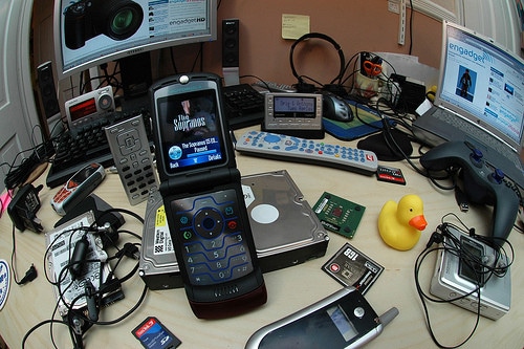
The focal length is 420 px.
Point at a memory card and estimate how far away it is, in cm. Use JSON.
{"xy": [353, 268], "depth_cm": 37.0}
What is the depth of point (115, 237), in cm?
38.8
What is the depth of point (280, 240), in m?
0.365
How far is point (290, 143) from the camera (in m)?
0.502
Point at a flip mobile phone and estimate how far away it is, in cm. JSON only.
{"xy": [204, 197], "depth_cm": 34.0}
